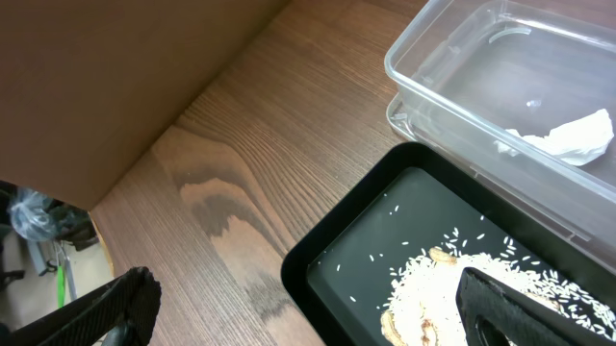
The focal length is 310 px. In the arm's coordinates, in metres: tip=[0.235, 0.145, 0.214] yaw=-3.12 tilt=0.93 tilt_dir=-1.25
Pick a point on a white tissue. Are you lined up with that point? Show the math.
White tissue: at (576, 142)
Going straight down, the gripper lands at: (396, 303)
Error right in the image: about 0.159 m
Error up in the image: about 0.118 m
Image right, in the arm's axes = (cos(yaw), sin(yaw)) = (cos(-3.12), sin(-3.12)) = (-1.000, -0.022)
Image up, in the arm's axes = (-sin(yaw), cos(yaw)) = (0.022, -1.000)
Move = error right * image right + error up * image up = 0.159 * (-1.000, -0.022) + 0.118 * (0.022, -1.000) = (-0.156, -0.121) m
Target = tip + move = (0.235, 0.145) + (-0.156, -0.121) = (0.079, 0.024) m
Distance to move = sqrt((-0.156)^2 + (-0.121)^2) = 0.197 m
Lined up (within 0.02 m)? 0.197 >= 0.02, so no
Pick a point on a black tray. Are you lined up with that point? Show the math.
Black tray: at (414, 181)
Going straight down, the gripper lands at: (396, 303)
Error right in the image: about 0.031 m
Error up in the image: about 0.116 m
Image right, in the arm's axes = (cos(yaw), sin(yaw)) = (cos(-3.12), sin(-3.12)) = (-1.000, -0.022)
Image up, in the arm's axes = (-sin(yaw), cos(yaw)) = (0.022, -1.000)
Move = error right * image right + error up * image up = 0.031 * (-1.000, -0.022) + 0.116 * (0.022, -1.000) = (-0.028, -0.117) m
Target = tip + move = (0.235, 0.145) + (-0.028, -0.117) = (0.207, 0.028) m
Distance to move = sqrt((-0.028)^2 + (-0.117)^2) = 0.120 m
Lined up (within 0.02 m)? 0.120 >= 0.02, so no
